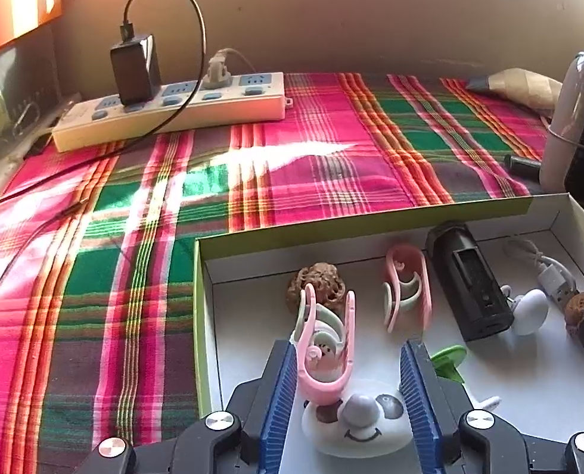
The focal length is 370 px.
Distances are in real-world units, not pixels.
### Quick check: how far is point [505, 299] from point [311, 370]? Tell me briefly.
~107 millimetres

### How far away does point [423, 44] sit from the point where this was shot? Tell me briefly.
Close to 472 millimetres.

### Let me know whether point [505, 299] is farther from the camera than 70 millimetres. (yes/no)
yes

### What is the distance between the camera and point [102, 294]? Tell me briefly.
It's roughly 200 millimetres from the lens.

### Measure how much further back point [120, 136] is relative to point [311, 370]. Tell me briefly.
That's about 203 millimetres.

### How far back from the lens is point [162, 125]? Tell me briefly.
It's 323 millimetres away.

